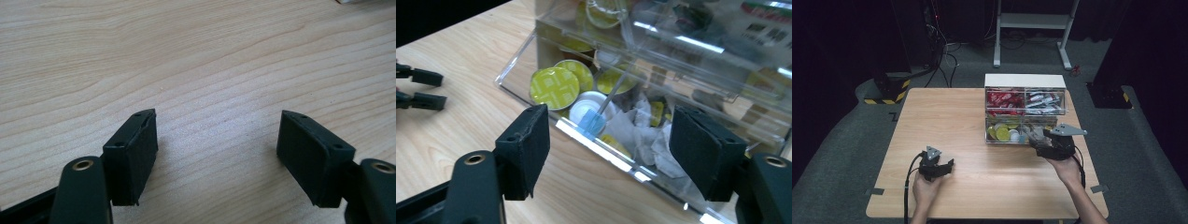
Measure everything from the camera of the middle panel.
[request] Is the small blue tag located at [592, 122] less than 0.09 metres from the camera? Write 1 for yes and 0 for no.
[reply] 0
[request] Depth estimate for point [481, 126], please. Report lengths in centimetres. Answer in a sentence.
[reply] Looking through the camera, point [481, 126] is about 29.8 centimetres away.
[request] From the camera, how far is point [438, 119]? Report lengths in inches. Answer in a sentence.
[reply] The camera sees point [438, 119] at a depth of 12.1 inches.
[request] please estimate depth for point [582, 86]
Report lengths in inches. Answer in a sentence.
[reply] Measured from the camera, point [582, 86] is 9.3 inches away.
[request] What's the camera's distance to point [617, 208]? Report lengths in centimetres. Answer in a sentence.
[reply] Point [617, 208] appears at a camera distance of 21.8 centimetres.
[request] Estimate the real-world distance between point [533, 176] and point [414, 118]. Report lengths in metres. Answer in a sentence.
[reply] From point [533, 176] to point [414, 118] it is 0.346 metres.
